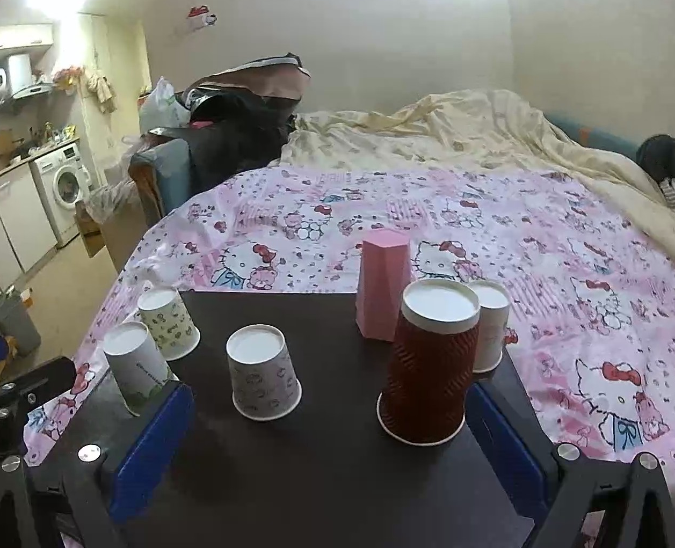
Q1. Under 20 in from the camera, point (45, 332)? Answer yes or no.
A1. No.

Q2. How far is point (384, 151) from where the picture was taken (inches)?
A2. Approx. 46.8 in.

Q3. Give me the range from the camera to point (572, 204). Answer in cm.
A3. Approx. 70.6 cm.

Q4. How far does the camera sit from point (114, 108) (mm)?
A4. Approx. 2434 mm.

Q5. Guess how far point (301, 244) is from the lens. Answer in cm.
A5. Approx. 61.5 cm.

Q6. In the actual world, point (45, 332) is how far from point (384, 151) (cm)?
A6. Approx. 181.3 cm.

